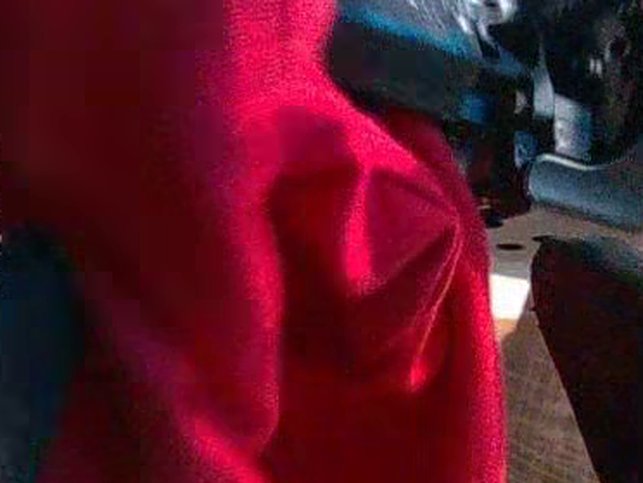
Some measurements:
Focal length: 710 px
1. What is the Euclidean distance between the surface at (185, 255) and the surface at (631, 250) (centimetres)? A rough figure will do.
5
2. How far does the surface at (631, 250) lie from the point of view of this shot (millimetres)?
90
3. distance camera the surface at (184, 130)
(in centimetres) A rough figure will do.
7
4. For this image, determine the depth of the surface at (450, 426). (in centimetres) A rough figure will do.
11
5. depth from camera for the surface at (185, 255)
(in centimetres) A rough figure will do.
8
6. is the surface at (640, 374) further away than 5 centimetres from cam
Yes.
